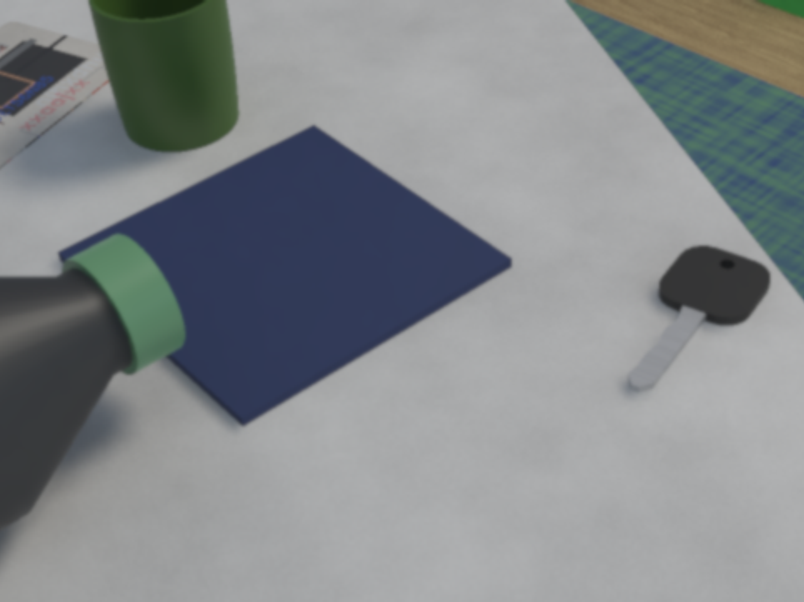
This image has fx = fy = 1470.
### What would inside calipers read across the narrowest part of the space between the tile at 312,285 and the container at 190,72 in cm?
Roughly 1.7 centimetres

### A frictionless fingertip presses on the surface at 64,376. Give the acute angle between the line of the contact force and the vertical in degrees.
Roughly 71°

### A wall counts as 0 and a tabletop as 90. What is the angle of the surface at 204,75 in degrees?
Roughly 2°

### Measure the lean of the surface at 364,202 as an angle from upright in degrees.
Roughly 90°

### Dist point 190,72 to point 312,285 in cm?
Roughly 8.1 centimetres

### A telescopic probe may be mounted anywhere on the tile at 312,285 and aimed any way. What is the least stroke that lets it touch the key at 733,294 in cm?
Roughly 3.9 centimetres

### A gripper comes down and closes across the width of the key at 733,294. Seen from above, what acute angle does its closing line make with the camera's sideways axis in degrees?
Roughly 37°

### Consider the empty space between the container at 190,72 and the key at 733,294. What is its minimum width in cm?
Roughly 14.3 centimetres

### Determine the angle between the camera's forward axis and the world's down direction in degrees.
Roughly 50°

